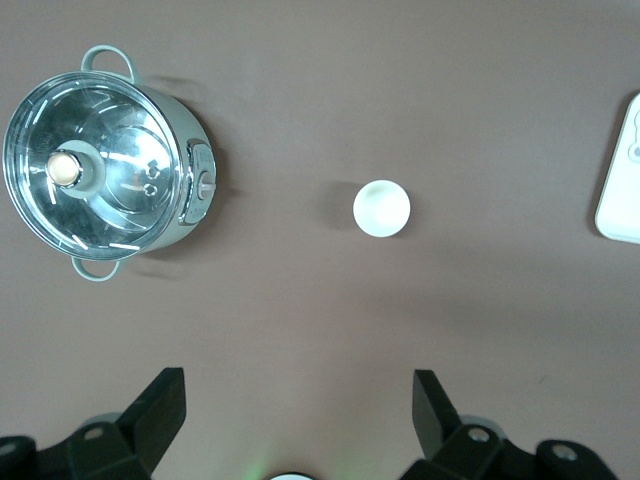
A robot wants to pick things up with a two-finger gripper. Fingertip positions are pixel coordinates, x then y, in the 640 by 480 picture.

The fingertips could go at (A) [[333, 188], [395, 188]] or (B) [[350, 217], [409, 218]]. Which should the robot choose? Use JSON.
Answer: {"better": "B", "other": "finger_hits_object"}

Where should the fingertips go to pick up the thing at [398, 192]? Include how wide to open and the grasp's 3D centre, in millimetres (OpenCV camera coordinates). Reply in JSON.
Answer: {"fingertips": [[355, 225], [403, 186]], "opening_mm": 90, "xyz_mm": [83, -56, 574]}

